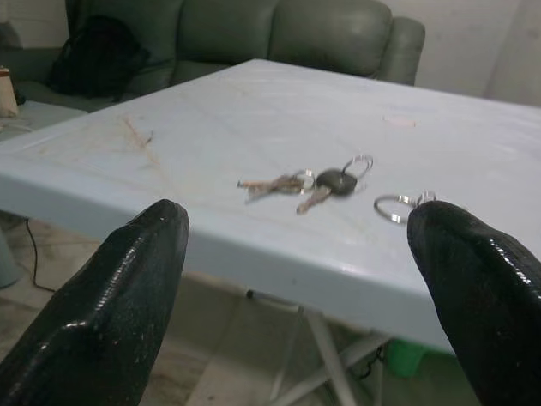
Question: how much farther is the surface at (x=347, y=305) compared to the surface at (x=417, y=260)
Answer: 0.118 metres behind.

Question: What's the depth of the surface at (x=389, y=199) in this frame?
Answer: Approximately 0.302 metres.

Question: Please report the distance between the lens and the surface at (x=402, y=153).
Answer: Depth: 0.411 metres.

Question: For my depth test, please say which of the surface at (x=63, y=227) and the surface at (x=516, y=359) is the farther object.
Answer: Farther: the surface at (x=63, y=227)

